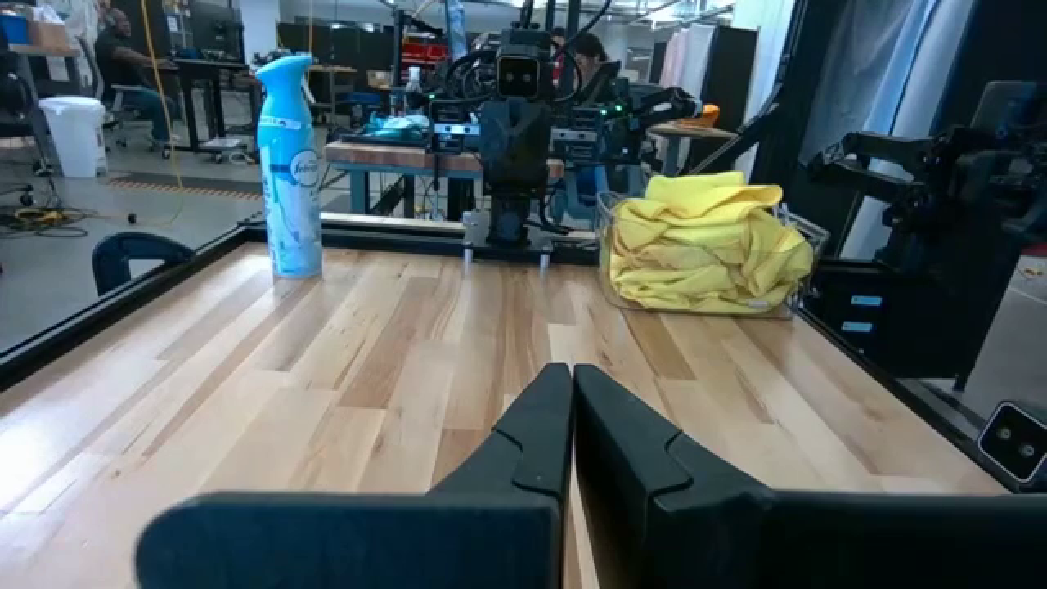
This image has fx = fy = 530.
The span of the yellow towel along its longest direction is 22.3cm.
From the image, the width of the yellow towel is estimated at 15.9cm.
